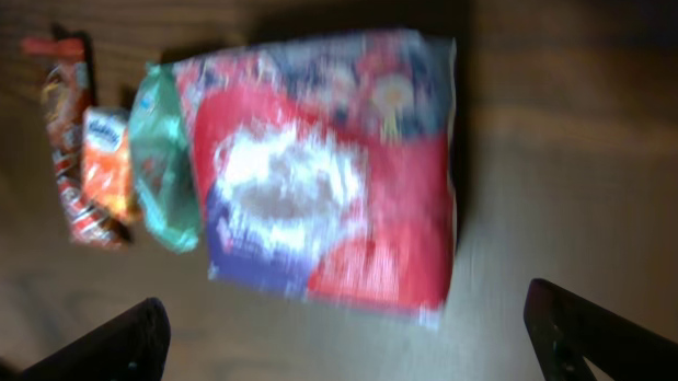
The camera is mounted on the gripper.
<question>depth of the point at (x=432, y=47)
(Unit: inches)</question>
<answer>5</answer>
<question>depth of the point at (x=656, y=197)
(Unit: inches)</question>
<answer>6</answer>
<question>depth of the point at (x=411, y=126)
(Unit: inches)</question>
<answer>5</answer>
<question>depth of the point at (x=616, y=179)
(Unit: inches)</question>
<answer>6</answer>
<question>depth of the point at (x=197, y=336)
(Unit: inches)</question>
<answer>12</answer>
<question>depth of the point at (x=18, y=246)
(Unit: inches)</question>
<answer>16</answer>
